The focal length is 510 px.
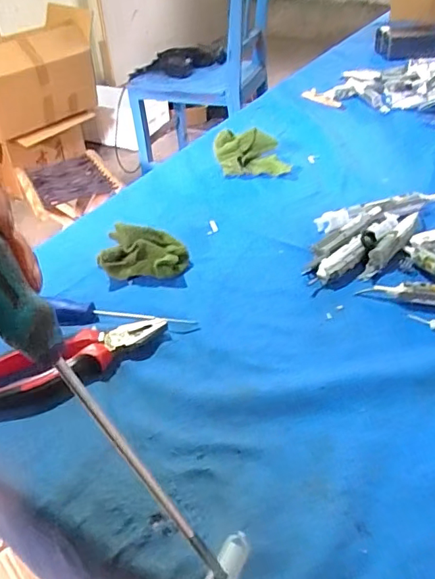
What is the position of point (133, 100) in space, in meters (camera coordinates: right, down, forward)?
(-0.297, -0.673, 1.818)

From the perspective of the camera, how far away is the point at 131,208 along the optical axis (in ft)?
2.147

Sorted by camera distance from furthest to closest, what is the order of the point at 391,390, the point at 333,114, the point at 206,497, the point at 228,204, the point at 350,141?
the point at 333,114 > the point at 350,141 > the point at 228,204 > the point at 391,390 > the point at 206,497

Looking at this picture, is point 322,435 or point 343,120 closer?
point 322,435

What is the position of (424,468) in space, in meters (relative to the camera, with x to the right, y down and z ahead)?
(0.143, 0.124, 0.352)

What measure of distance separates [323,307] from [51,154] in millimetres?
1836

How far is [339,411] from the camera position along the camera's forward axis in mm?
391

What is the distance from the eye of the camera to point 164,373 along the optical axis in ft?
1.430

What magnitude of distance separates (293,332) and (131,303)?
0.163 m

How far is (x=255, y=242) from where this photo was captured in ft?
1.918

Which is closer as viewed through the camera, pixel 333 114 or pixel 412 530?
pixel 412 530

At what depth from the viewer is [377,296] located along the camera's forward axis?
49.1 cm

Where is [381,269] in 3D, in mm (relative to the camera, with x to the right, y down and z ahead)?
(169, -21, 525)

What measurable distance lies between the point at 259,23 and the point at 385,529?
74.54 inches

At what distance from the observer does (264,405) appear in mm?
401

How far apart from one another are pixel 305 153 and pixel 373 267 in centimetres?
30.7

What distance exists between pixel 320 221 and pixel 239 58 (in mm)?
1340

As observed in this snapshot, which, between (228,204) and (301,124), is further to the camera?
(301,124)

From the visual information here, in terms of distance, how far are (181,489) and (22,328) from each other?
16.9cm

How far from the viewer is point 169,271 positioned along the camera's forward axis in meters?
0.543

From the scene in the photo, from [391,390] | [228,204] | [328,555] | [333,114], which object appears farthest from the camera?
[333,114]

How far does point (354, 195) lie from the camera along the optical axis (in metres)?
0.655

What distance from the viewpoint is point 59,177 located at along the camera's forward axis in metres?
1.569
